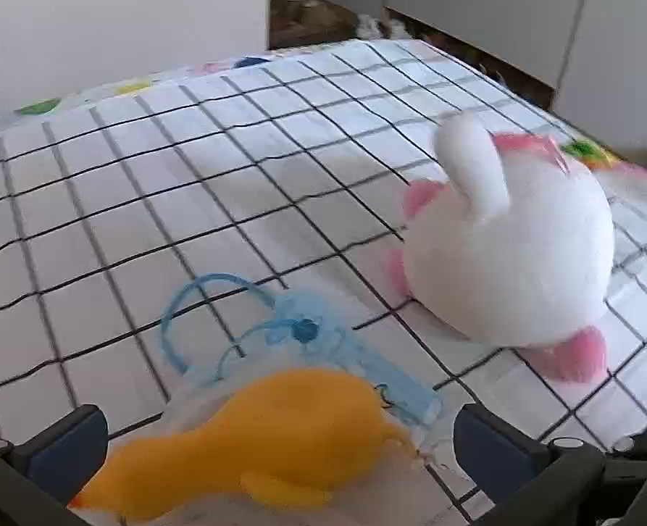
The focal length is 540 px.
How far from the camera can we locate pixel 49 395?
0.208 metres

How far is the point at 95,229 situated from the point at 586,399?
0.272 metres

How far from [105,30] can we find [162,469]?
106.9 cm

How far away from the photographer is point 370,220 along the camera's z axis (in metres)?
0.312

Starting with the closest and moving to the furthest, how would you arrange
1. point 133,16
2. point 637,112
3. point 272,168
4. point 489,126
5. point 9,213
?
point 9,213 → point 272,168 → point 489,126 → point 133,16 → point 637,112

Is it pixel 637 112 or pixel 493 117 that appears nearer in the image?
pixel 493 117

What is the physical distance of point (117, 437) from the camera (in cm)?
19.9

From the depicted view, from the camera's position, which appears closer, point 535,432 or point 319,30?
point 535,432

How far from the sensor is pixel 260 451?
0.538ft

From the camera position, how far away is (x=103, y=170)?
0.325 m

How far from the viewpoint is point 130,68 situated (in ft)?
3.530

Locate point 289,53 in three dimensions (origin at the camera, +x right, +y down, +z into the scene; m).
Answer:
(-0.029, -0.195, 0.479)

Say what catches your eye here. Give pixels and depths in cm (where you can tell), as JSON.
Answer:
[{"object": "blue mesh pouch", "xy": [287, 334]}, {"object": "checked tablecloth", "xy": [71, 232], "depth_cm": 28.2}, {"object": "yellow duck plush", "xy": [258, 441], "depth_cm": 16.5}]

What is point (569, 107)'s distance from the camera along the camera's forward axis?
1.883 meters

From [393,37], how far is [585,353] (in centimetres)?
243.3

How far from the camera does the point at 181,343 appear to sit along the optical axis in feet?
0.777

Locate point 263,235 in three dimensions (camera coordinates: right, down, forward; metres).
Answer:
(-0.033, -0.015, 0.294)

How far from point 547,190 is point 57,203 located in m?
0.268
